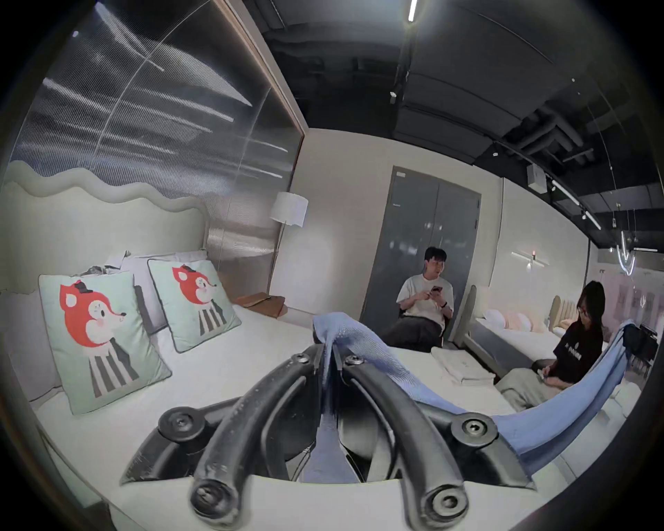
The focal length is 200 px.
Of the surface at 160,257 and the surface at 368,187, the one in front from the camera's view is the surface at 160,257.
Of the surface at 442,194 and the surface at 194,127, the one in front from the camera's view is the surface at 194,127.
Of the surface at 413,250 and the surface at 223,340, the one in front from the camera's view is the surface at 223,340.
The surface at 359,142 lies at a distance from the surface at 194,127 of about 2.28 m.
